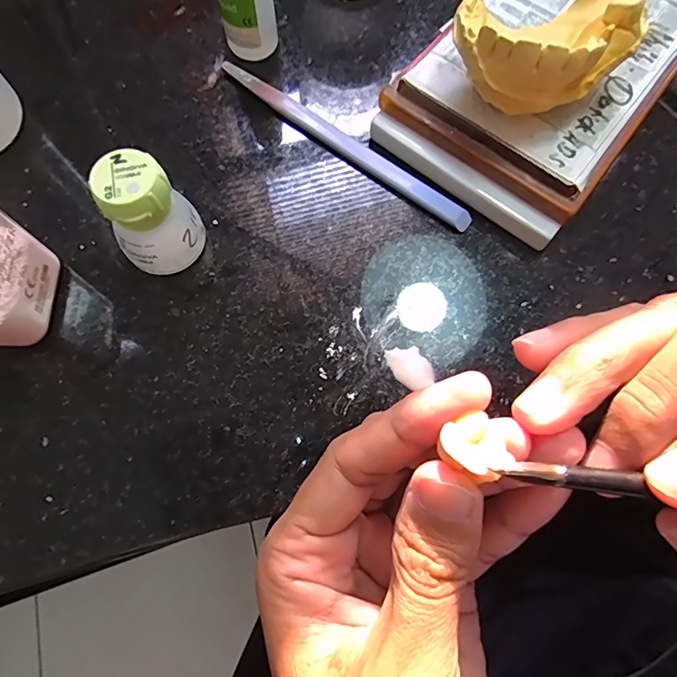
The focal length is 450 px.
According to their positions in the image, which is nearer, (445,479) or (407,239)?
(445,479)

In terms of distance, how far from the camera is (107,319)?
0.600 ft

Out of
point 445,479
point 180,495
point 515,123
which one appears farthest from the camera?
point 515,123

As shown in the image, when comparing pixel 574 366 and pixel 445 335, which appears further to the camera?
pixel 445 335

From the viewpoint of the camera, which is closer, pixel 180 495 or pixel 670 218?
pixel 180 495

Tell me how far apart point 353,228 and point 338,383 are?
2.71 inches

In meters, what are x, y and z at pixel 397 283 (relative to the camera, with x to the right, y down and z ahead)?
(0.025, -0.023, 0.190)

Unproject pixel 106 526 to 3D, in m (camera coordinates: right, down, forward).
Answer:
(-0.081, 0.066, 0.158)

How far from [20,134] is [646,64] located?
285mm

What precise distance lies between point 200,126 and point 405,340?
0.140m

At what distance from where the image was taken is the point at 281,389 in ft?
0.574

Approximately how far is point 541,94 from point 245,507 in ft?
0.603

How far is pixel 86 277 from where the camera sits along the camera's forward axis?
18.8 cm

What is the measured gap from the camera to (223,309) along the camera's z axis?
0.185m

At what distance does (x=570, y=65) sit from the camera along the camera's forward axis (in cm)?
15.2

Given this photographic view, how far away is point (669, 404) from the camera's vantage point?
0.097 meters

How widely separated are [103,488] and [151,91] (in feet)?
0.600

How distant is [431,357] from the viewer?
0.593 feet

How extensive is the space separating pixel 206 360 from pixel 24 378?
0.070 metres

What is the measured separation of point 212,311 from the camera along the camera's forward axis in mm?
184

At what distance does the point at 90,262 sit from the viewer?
190mm

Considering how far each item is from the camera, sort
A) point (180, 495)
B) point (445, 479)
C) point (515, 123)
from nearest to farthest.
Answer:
point (445, 479) → point (180, 495) → point (515, 123)

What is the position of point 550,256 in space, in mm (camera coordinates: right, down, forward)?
(91, -35, 194)
